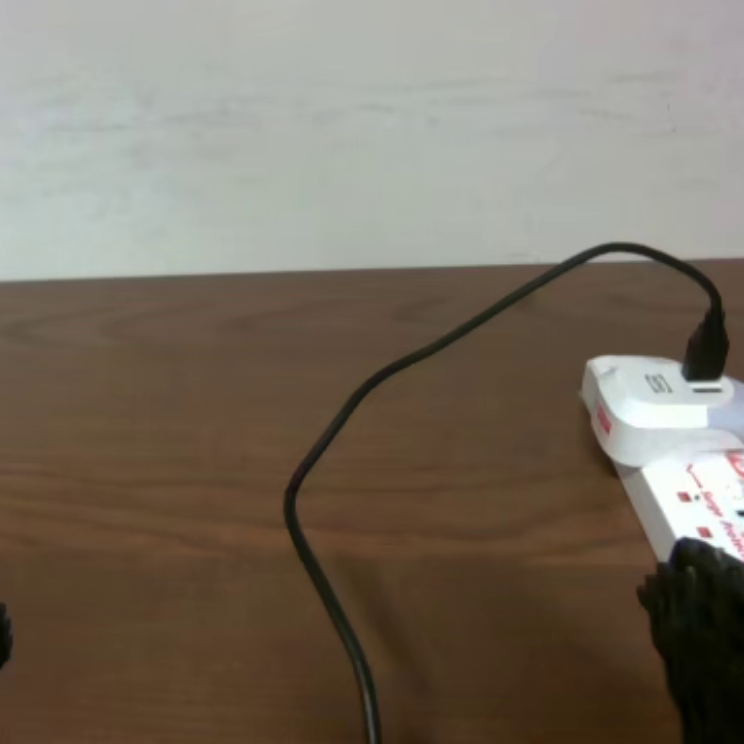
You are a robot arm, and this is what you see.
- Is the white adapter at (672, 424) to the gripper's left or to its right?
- Right, judging by the image.
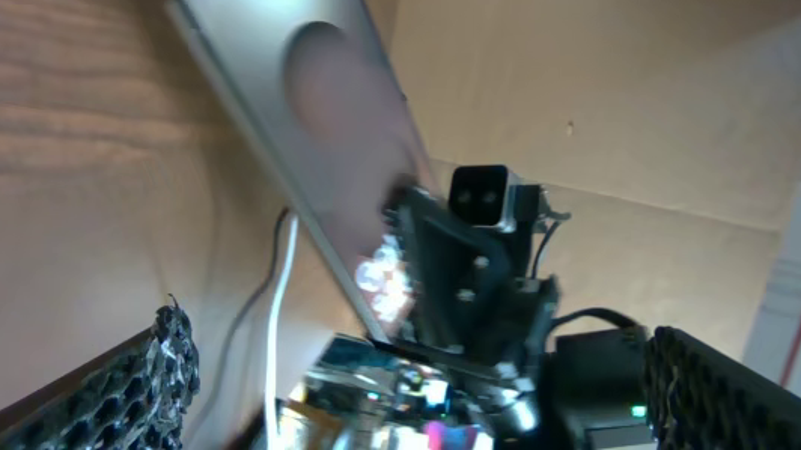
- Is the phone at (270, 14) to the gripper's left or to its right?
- Left, judging by the image.
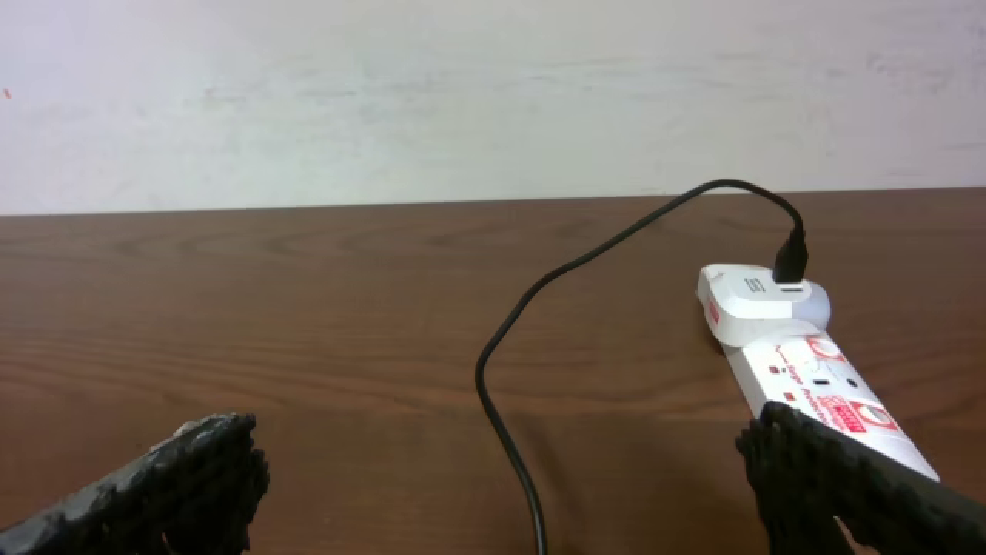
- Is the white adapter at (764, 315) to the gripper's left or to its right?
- Right, judging by the image.
